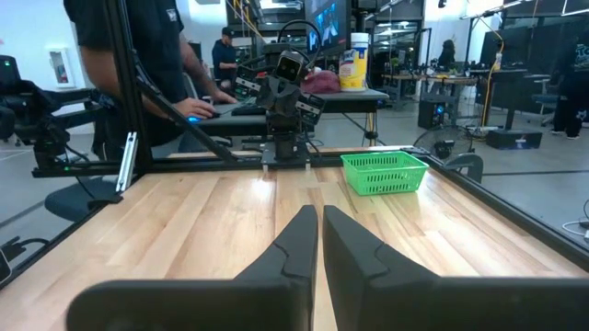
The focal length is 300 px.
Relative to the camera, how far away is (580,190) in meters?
2.58

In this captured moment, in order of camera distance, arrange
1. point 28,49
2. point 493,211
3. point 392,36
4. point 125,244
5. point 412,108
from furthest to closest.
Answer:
point 412,108, point 392,36, point 28,49, point 493,211, point 125,244

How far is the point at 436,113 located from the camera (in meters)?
4.91

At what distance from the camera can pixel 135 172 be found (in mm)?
743

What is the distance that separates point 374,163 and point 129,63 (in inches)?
23.54

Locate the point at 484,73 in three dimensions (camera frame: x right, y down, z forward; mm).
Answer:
(2623, -1281, 4018)

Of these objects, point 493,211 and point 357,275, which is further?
point 493,211

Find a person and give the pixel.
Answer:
[139, 55]

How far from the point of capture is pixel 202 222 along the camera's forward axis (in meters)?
0.51

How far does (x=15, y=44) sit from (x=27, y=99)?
5395mm

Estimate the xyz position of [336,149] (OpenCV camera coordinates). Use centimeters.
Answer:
(13.2, -5.3, 88.6)

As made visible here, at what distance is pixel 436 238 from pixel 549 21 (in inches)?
229.91

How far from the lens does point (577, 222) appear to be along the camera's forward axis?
6.843ft

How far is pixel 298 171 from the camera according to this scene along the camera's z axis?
29.29 inches

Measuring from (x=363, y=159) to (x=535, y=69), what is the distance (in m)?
5.39

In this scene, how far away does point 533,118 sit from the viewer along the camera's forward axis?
5148mm

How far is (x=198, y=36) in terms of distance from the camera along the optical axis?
514.3 centimetres

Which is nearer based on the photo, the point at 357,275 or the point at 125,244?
the point at 357,275
